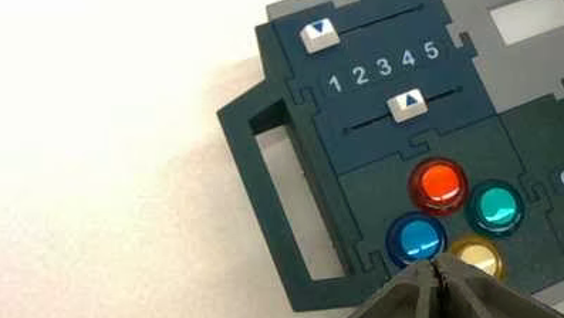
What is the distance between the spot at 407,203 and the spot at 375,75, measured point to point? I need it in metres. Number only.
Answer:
0.076
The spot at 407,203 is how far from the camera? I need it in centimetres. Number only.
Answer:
32.4
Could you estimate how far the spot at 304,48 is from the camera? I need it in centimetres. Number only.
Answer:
35.2
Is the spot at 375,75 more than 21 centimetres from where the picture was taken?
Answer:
yes
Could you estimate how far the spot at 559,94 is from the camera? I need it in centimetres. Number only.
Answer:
33.7
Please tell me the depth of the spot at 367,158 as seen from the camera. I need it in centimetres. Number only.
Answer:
33.2
